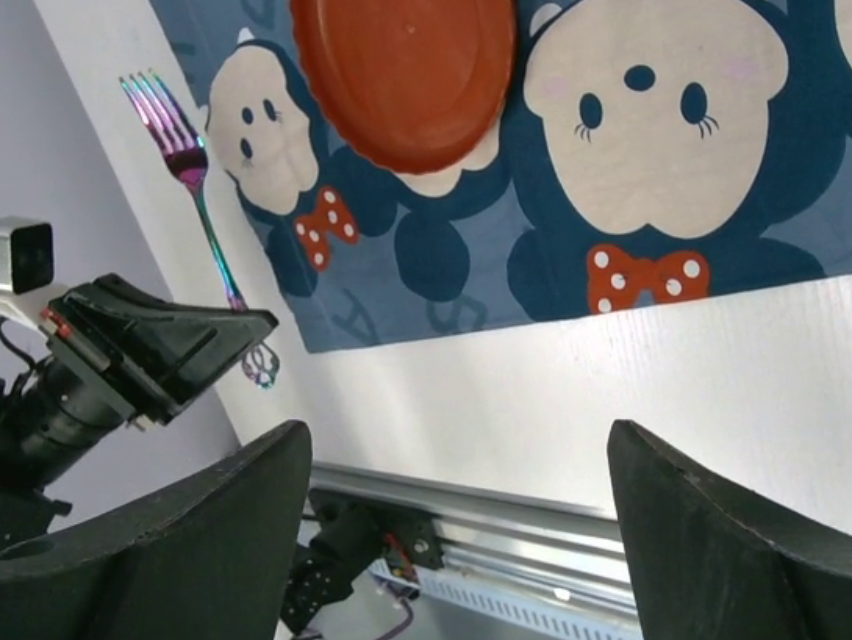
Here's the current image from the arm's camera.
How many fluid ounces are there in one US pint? There are 16 US fluid ounces in one US pint.
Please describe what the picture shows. A black robotic gripper is at the handle of a rainbow-coloured fork on a white table, beside a reddish-orange dish resting on a blue cloth printed with cartoon characters, while another pair of dark gripper jaws appears in the foreground.
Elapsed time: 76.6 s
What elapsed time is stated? 76.6 s
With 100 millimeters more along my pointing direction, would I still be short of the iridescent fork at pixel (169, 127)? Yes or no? Yes
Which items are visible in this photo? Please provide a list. Fork, plate, patterned cloth, table, robot arm, gripper jaws
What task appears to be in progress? A robot arm handling a fork
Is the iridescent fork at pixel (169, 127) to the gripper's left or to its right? For the iridescent fork at pixel (169, 127), it's left.
